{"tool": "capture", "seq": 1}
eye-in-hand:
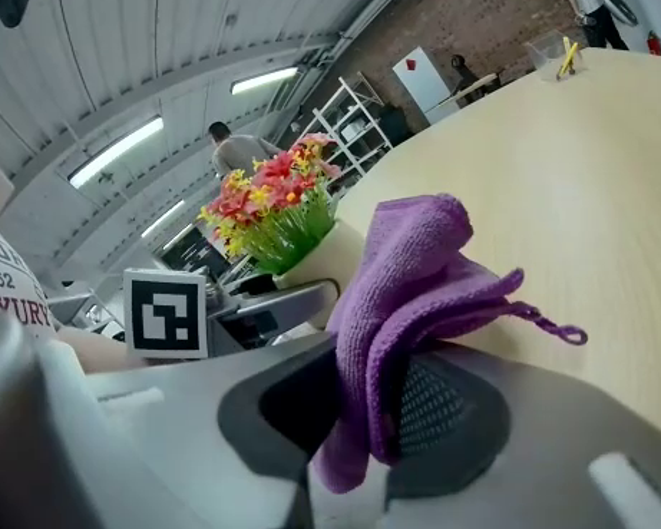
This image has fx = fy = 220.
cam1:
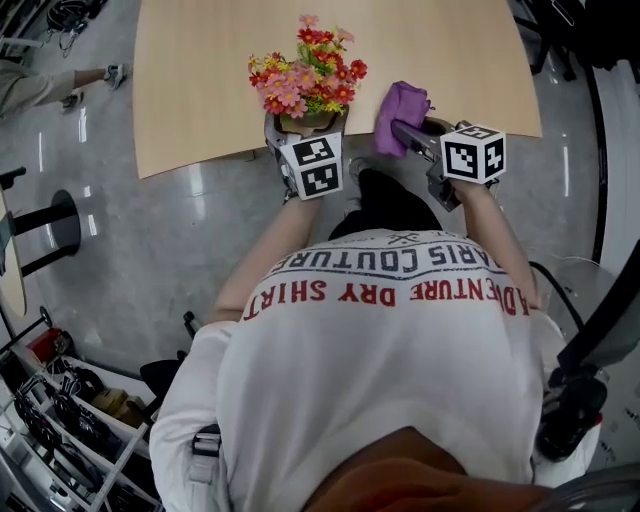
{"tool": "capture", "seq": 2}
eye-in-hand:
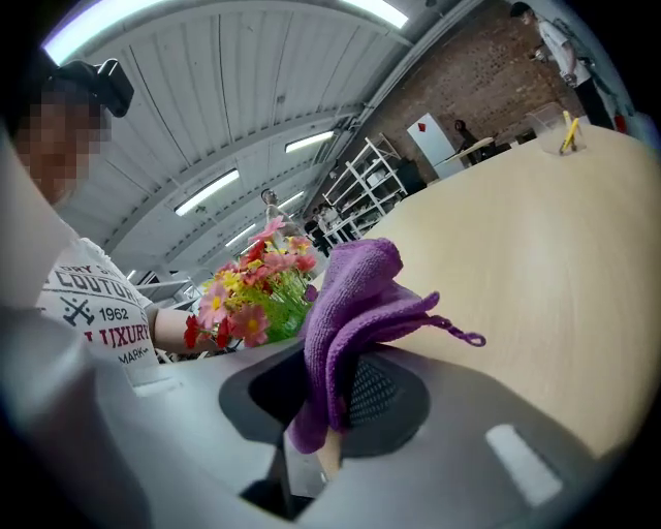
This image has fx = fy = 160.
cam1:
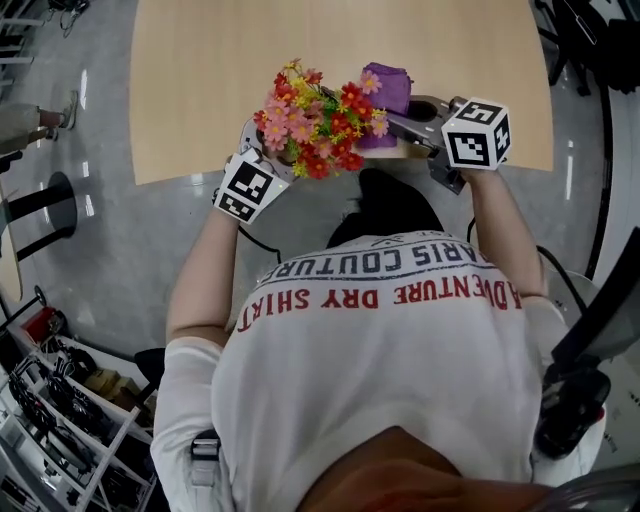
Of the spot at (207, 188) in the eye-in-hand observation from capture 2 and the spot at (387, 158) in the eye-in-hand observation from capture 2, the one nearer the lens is the spot at (207, 188) in the eye-in-hand observation from capture 2.
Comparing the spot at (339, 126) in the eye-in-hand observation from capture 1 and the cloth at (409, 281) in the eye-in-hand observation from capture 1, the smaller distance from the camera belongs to the cloth at (409, 281) in the eye-in-hand observation from capture 1.
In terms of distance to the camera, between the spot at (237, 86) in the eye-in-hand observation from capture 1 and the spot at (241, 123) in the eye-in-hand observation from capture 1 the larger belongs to the spot at (241, 123) in the eye-in-hand observation from capture 1.
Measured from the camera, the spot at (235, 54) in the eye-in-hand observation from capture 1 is 202 cm away.
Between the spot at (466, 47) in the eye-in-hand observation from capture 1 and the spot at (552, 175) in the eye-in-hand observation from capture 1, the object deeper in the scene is the spot at (466, 47) in the eye-in-hand observation from capture 1.
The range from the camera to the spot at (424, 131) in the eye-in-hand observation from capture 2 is 206 cm.
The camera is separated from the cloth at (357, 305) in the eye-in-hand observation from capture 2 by 9 cm.
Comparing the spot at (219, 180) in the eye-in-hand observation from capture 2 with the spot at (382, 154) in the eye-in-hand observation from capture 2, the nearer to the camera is the spot at (219, 180) in the eye-in-hand observation from capture 2.
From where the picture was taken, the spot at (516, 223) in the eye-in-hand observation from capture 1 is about 17 cm away.
